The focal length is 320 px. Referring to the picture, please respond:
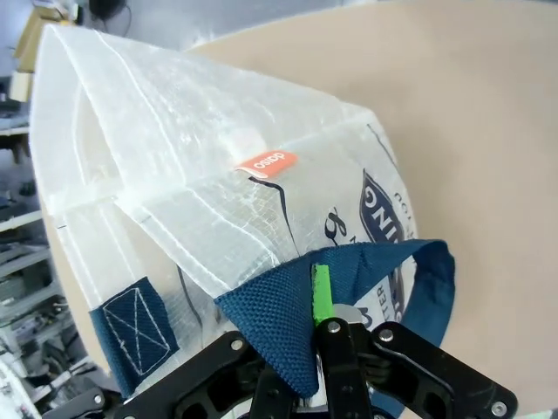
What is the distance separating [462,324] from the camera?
34.5 centimetres

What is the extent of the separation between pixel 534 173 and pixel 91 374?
10.926 feet

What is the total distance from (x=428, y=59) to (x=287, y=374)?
34.9cm

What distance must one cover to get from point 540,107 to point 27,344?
2.715 m

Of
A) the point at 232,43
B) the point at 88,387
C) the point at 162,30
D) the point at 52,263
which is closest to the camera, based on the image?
the point at 232,43

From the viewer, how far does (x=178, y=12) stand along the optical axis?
1309mm

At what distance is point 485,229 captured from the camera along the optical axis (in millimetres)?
315

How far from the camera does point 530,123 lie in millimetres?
270

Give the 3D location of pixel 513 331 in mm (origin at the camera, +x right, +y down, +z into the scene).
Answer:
(313, 155, 322)

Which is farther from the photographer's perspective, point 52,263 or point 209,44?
point 52,263

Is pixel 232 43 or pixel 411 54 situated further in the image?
pixel 232 43

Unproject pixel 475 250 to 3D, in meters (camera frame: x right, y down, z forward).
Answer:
(0.232, 0.041, 0.324)

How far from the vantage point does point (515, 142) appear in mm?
282

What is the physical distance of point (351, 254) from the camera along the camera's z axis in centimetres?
14.7

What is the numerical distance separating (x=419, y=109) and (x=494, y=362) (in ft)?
1.170

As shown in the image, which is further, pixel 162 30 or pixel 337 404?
pixel 162 30

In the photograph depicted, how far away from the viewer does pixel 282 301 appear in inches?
3.79

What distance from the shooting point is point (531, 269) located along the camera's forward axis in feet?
0.986

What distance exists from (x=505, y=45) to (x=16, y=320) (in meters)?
2.848

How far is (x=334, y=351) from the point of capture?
9.1 centimetres

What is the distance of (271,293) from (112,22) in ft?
6.736

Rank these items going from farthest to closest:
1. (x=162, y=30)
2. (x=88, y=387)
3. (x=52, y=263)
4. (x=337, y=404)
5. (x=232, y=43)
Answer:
(x=88, y=387), (x=52, y=263), (x=162, y=30), (x=232, y=43), (x=337, y=404)

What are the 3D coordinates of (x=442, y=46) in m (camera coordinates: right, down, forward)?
(0.184, -0.191, 0.289)
